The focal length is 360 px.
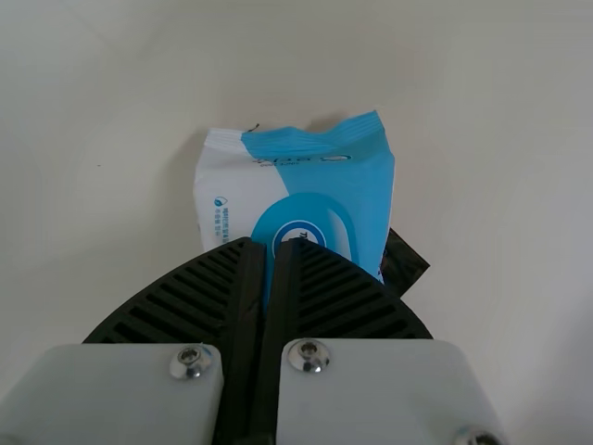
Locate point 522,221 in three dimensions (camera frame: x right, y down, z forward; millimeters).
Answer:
(114, 2, 181)

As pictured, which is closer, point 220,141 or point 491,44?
point 220,141

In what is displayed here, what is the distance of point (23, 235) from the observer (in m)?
0.182

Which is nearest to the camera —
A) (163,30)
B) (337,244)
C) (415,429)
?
(415,429)

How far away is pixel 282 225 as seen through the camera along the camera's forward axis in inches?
5.29

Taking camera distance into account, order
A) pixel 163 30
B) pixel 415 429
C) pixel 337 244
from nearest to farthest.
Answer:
1. pixel 415 429
2. pixel 337 244
3. pixel 163 30

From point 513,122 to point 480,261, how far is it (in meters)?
0.072

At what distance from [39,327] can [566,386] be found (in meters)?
0.273

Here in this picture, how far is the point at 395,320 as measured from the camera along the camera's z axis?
0.085m

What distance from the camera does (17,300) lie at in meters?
0.183

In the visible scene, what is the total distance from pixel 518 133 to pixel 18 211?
10.06 inches

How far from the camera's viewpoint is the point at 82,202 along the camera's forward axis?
0.181m

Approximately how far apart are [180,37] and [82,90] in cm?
5.6

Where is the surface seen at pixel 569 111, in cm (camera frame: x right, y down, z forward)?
(13.7, -5.3, 18.0)

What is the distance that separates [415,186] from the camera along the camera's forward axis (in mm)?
181

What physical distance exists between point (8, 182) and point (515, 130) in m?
0.257

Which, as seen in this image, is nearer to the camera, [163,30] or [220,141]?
[220,141]

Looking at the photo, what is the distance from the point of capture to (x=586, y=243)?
0.182 meters

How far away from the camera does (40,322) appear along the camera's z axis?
183 millimetres

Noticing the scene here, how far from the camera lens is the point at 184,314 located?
0.291 feet

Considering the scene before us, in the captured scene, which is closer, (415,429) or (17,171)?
(415,429)

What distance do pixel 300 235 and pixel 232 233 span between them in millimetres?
26

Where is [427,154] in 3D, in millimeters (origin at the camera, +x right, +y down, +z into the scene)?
(65, -31, 180)
